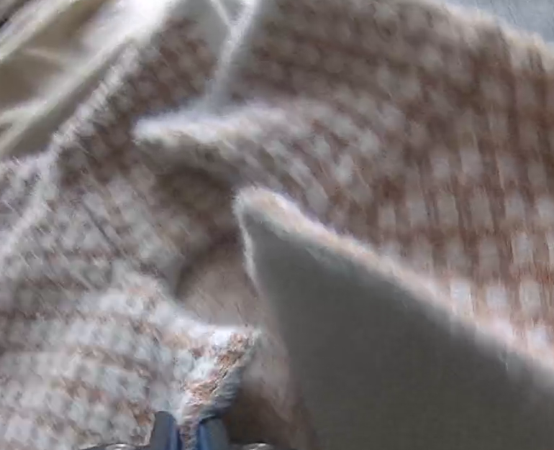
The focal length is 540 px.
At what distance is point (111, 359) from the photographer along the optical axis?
0.621 ft

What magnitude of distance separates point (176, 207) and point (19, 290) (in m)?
0.085

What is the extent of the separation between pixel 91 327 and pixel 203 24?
174mm

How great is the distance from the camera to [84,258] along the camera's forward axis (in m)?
0.229

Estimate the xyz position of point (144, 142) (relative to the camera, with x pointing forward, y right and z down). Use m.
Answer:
(0.247, -0.061, -0.040)

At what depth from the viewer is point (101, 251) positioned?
22.8 cm

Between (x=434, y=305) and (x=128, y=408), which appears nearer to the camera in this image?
(x=434, y=305)

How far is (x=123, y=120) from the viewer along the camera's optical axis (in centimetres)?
26.0

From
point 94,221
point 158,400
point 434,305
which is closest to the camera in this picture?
point 434,305

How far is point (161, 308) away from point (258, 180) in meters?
0.063

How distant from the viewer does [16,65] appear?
38.8 cm

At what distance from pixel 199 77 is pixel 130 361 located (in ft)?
0.501

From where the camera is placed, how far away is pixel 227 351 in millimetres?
156

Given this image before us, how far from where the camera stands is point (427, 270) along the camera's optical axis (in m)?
0.183

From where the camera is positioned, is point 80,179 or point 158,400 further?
point 80,179

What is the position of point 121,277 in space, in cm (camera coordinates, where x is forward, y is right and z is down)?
(21.6, -6.4, 2.1)

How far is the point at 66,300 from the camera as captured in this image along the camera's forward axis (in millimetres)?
218

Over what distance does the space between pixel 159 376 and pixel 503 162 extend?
0.491 feet

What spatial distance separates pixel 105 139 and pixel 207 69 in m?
0.064

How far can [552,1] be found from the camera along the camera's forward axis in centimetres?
28.0

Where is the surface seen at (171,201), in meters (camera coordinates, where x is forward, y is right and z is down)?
(0.231, -0.045, -0.011)

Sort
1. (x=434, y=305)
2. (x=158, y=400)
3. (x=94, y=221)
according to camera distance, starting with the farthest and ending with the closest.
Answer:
(x=94, y=221), (x=158, y=400), (x=434, y=305)

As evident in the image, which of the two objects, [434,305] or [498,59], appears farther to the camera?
[498,59]
